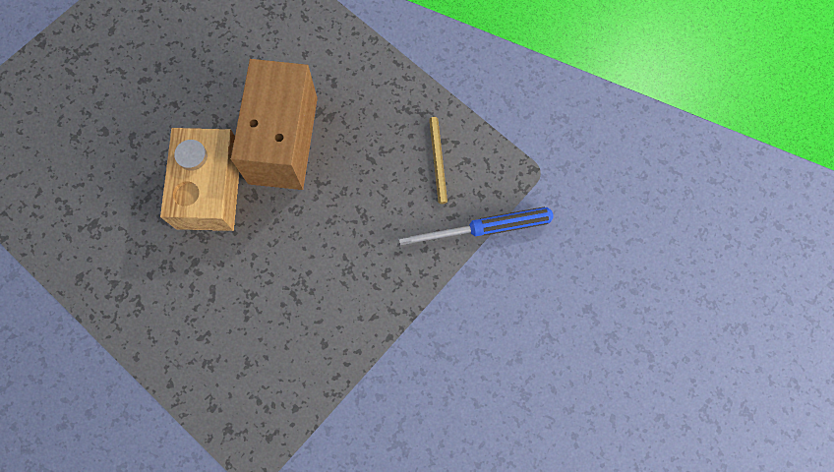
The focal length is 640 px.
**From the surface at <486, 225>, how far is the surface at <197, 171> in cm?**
23.9 centimeters

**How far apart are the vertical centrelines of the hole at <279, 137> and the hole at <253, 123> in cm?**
2.4 centimeters

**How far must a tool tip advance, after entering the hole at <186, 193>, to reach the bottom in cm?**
0.5 centimeters

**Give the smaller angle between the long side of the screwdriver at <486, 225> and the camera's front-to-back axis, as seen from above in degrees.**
74°

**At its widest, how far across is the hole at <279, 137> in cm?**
0.7 centimeters

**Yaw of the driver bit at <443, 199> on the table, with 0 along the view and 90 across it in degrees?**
10°

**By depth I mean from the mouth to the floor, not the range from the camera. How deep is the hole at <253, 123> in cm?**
0.9 centimeters

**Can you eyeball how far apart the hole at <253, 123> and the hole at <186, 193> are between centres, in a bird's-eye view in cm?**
7.5 centimeters

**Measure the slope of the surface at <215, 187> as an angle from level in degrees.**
0°

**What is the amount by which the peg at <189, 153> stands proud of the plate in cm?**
0.7 centimeters

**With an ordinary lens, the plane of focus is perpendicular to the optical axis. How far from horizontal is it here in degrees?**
15°

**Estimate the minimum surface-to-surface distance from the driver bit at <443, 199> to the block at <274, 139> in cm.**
10.1 centimeters

